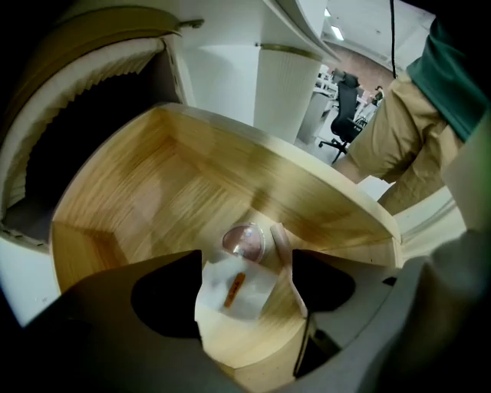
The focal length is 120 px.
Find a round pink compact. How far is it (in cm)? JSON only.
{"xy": [243, 242], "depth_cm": 13.2}
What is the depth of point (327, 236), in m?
0.094
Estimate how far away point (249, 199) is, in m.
0.136
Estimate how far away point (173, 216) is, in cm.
13.8
